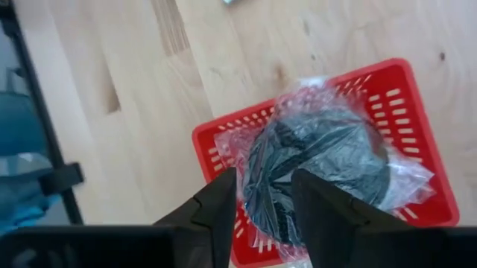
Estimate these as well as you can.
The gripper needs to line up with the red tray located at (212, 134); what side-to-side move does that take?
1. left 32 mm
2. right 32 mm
1. left 32 mm
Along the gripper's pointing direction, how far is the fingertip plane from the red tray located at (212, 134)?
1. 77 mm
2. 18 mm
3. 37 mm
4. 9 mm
1. 77 mm
